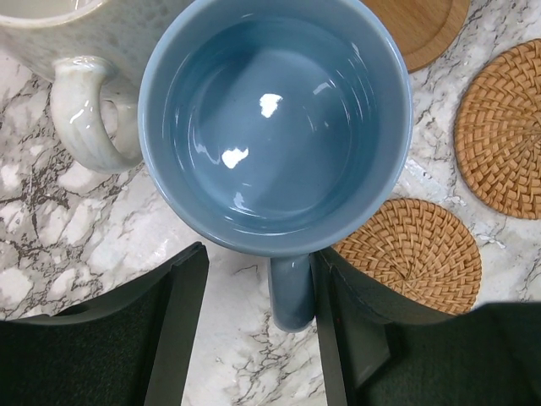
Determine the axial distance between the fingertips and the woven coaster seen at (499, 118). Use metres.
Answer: About 0.082 metres.
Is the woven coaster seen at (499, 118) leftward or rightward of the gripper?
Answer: Going by the photo, right.
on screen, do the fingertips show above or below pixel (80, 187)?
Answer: The fingertips appear below pixel (80, 187) in the camera image.
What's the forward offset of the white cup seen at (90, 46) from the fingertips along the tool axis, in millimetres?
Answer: 33 millimetres or so.
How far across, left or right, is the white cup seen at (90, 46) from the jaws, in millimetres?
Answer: Roughly 55 millimetres to the left.
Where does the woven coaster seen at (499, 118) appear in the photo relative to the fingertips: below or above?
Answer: In the photo, the woven coaster seen at (499, 118) is above the fingertips.
